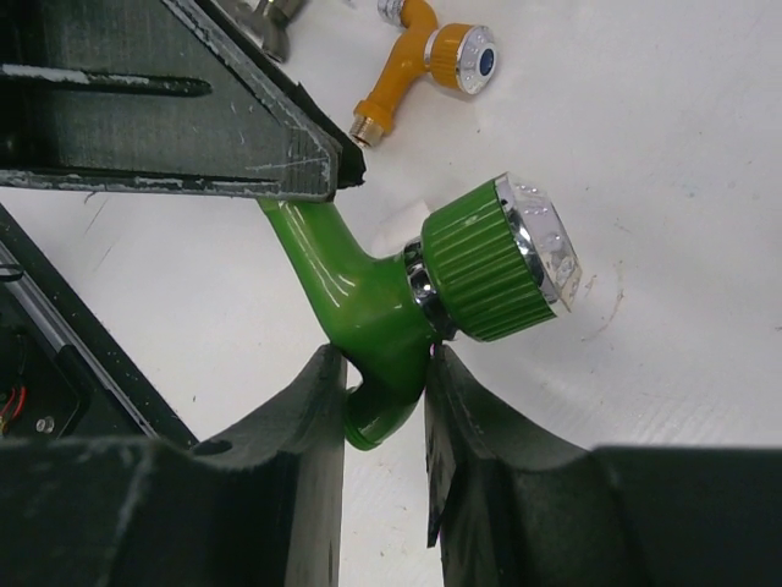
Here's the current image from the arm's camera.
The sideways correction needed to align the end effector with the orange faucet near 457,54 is 4 cm right.
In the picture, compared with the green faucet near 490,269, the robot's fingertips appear lower.
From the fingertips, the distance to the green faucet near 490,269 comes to 5 cm.
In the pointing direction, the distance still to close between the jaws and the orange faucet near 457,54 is 20 cm.
